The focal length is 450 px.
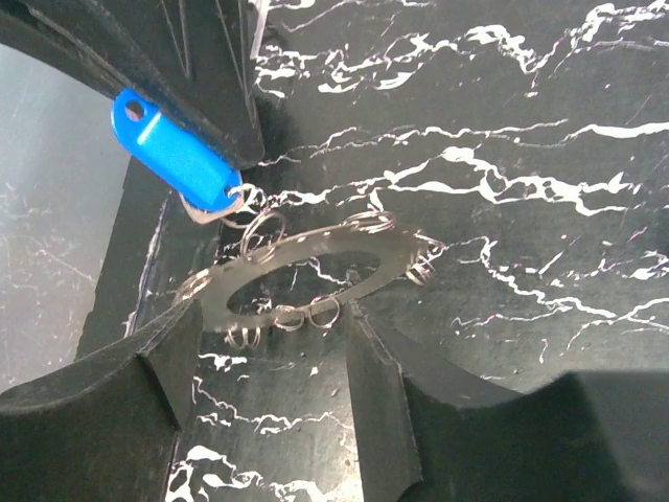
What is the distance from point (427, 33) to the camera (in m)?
0.375

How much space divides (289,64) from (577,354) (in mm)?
326

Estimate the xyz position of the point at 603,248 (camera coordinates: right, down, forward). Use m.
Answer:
(0.154, -0.001, 0.273)

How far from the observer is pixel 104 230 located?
1.356 ft

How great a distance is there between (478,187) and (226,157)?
209 millimetres

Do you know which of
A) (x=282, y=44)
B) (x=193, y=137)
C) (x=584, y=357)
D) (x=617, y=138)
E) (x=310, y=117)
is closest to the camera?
(x=193, y=137)

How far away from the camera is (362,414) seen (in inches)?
4.34

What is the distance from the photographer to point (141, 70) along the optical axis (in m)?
0.121

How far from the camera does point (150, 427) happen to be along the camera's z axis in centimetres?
8.8

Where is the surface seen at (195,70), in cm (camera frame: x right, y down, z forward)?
(-4.2, -5.5, 13.5)

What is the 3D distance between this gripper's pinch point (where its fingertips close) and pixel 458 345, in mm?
165

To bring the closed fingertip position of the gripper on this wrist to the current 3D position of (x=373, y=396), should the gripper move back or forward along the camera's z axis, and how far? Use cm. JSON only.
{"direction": "back", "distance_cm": 5.2}

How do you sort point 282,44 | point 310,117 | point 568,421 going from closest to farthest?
point 568,421 < point 310,117 < point 282,44

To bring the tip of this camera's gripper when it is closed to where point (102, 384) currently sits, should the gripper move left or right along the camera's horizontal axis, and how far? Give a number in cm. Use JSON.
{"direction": "left", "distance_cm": 1.8}

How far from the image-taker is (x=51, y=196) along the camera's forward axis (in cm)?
46.1

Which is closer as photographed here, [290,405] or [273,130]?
[290,405]

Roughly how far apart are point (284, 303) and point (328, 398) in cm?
7.4

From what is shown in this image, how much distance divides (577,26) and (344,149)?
0.182 metres

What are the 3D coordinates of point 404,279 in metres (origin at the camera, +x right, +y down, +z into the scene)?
(0.045, 0.019, 0.303)

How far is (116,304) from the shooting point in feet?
1.228

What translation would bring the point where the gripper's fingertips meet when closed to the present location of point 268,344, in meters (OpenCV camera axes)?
(-0.026, 0.047, 0.169)

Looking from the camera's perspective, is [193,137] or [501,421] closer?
[501,421]

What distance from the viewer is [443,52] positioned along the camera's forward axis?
36.2 centimetres

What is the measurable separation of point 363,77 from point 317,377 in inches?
9.57

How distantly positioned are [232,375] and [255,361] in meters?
0.020

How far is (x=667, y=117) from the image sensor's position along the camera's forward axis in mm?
290

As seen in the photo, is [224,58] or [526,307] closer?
[224,58]
